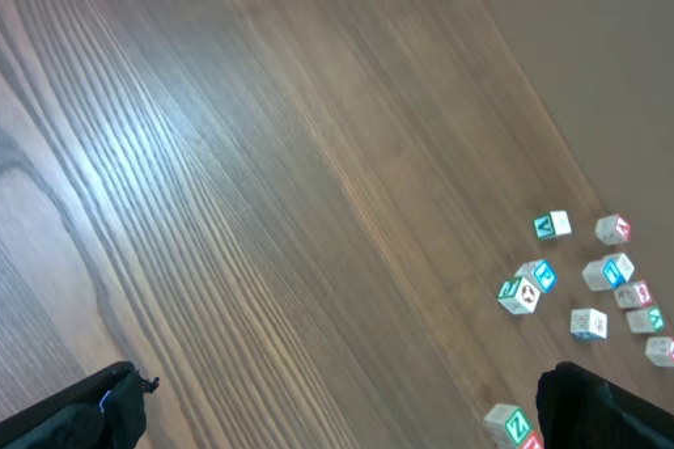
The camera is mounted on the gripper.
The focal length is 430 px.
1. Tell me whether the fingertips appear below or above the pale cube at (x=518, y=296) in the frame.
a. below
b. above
a
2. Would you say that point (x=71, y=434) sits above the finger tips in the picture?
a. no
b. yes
a
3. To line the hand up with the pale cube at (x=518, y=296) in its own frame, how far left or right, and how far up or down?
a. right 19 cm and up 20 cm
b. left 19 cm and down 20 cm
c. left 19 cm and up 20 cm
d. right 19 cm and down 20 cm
d
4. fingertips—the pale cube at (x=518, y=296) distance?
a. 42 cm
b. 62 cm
a
